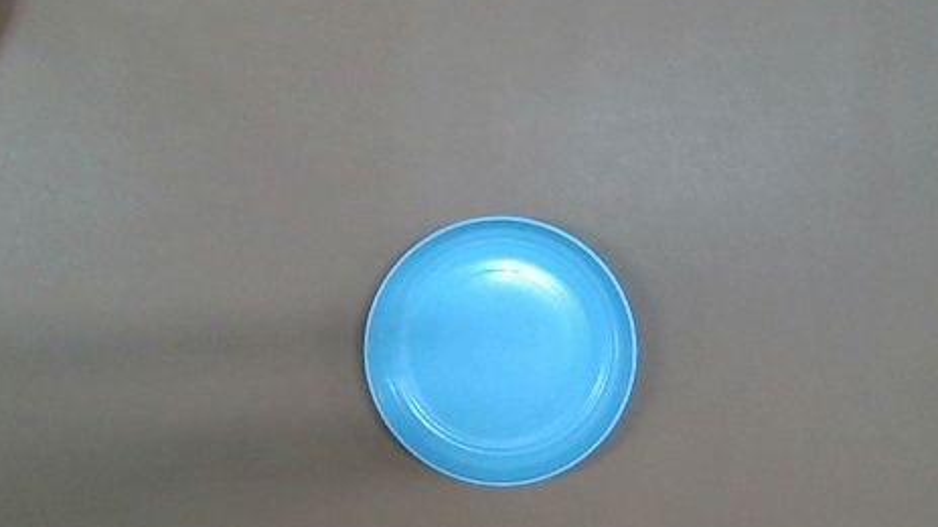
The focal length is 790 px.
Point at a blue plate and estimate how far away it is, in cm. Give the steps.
Position in the image: (499, 347)
Edge pixels: (363, 351), (637, 351)
Apparent span = 637 - 363 = 274 px
Actual span ≈ 19.9 cm
Distance from the camera = focal length × actual span / apparent span = 790 × 19.9 / 274 = 57.4 cm
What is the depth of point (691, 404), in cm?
59.4
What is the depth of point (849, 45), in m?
0.56
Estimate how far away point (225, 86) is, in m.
0.57
